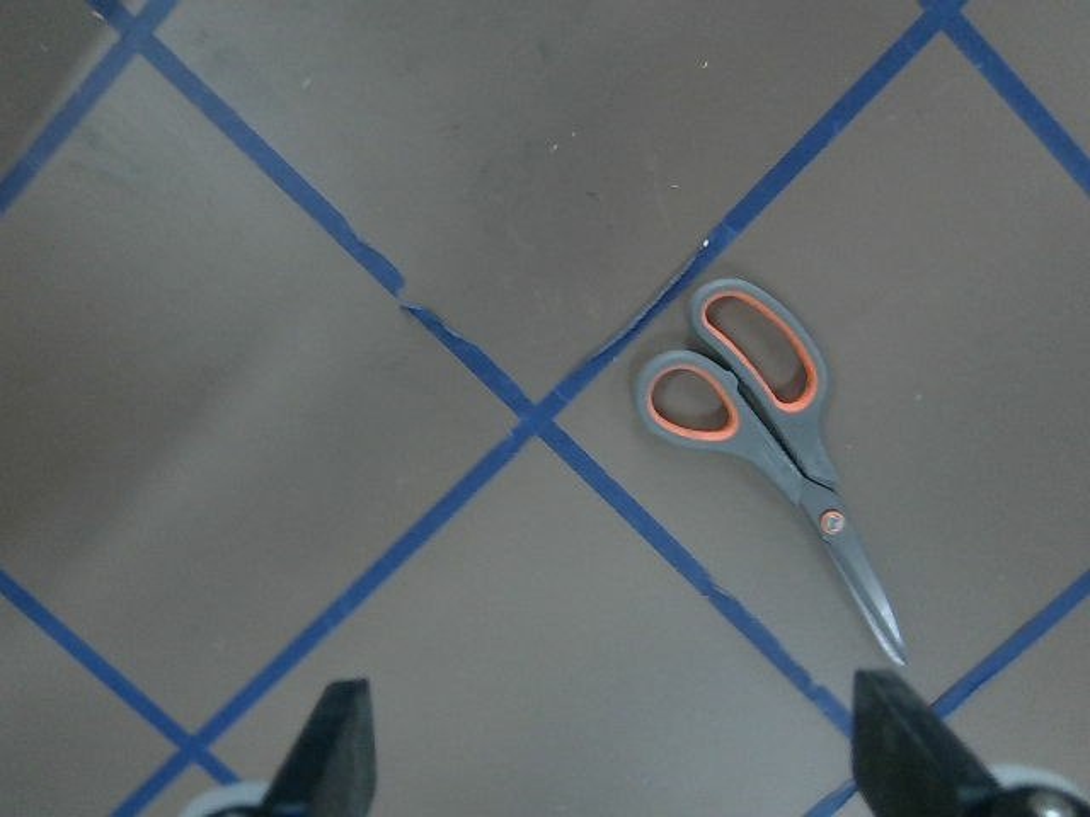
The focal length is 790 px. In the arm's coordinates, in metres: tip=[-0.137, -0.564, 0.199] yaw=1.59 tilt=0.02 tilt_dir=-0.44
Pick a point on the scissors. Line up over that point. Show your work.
Scissors: pixel (770, 429)
Where the gripper would land: (581, 483)
Error right in the picture ≈ 0.084 m
Error up in the picture ≈ 0.023 m
Picture right, in the arm's axes = (cos(yaw), sin(yaw)) = (cos(1.59), sin(1.59)) = (-0.019, 1.000)
Picture up, in the arm's axes = (-sin(yaw), cos(yaw)) = (-1.000, -0.019)
Move = error right * picture right + error up * picture up = 0.084 * (-0.019, 1.000) + 0.023 * (-1.000, -0.019) = (-0.025, 0.084) m
Target = tip + move = (-0.137, -0.564) + (-0.025, 0.084) = (-0.162, -0.480) m
Length of the move = sqrt((-0.025)^2 + 0.084^2) = 0.088 m
Lined up before the move (within 0.02 m)? 0.088 >= 0.02, so no
